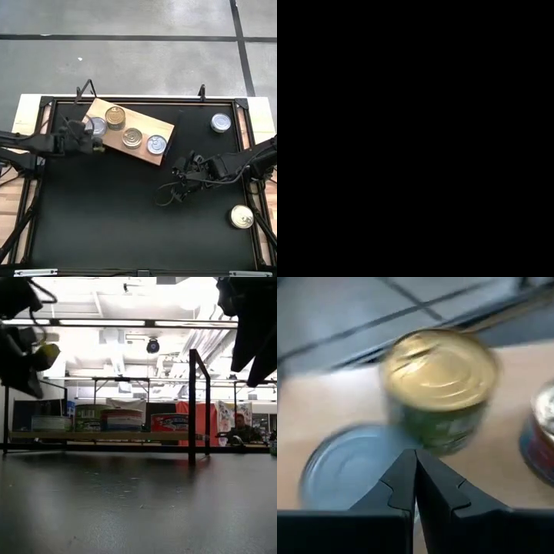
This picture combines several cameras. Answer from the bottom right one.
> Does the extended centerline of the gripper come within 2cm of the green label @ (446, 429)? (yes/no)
no
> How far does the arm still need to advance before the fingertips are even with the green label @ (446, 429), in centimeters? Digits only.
6.8
